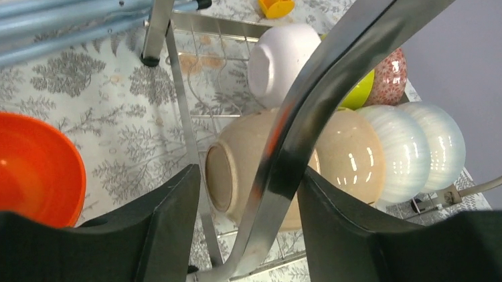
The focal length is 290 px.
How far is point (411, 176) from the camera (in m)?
0.283
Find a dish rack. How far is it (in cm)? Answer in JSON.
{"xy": [209, 42], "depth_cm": 42.8}
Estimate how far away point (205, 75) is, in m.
0.396
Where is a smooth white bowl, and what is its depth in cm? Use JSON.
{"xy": [446, 142], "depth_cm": 31.2}
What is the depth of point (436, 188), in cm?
32.4
